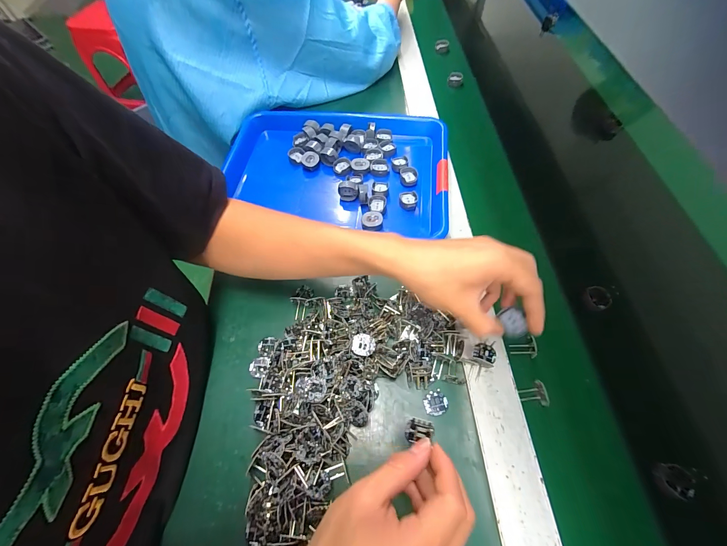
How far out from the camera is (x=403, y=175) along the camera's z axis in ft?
1.50

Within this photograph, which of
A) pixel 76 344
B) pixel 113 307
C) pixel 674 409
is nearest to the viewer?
pixel 76 344

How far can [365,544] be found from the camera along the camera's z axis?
0.18m

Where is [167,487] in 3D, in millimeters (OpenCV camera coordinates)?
(-179, 196, 284)

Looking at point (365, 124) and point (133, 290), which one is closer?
point (133, 290)

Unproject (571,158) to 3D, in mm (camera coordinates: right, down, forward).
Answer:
(1097, -603, 1636)

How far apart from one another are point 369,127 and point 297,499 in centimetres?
49.0

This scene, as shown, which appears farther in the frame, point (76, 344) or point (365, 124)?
point (365, 124)

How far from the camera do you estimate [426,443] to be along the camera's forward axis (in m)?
0.23

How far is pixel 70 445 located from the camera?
18.7 centimetres

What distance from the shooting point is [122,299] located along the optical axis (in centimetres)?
22.9

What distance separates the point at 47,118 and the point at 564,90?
187.3 cm

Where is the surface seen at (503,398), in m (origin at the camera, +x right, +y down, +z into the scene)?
(0.143, 0.128, 0.318)

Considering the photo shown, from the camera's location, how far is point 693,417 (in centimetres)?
65.4

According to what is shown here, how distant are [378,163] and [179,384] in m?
0.38

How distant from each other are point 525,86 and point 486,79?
0.23 meters

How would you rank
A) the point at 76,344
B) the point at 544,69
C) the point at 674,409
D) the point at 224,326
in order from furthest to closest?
the point at 544,69, the point at 674,409, the point at 224,326, the point at 76,344

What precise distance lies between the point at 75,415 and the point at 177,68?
0.53 meters

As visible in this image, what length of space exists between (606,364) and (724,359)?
204 mm

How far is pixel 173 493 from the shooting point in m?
0.29

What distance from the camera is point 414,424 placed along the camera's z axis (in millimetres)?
247

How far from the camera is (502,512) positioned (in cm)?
27.1

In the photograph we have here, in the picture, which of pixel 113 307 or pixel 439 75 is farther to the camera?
pixel 439 75
